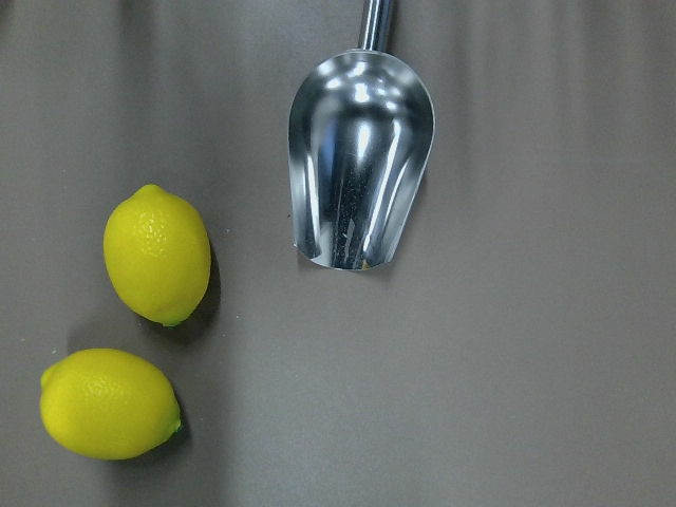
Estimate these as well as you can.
### Compute the depth of pixel (626, 334) in camera coordinates. No need to be exact.
0.38 meters

### Find a metal scoop. Give the pixel, then the depth in meters.
(361, 175), 0.34 meters

